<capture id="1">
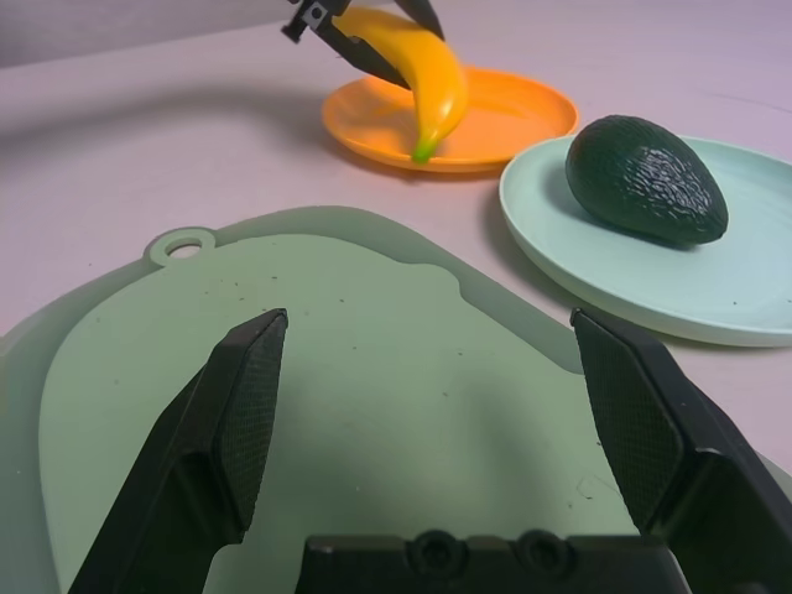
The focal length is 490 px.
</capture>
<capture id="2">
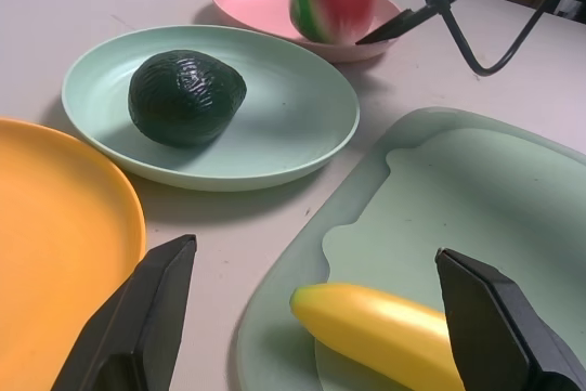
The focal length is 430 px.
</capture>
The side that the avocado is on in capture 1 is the right.
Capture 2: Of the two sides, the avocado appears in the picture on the left.
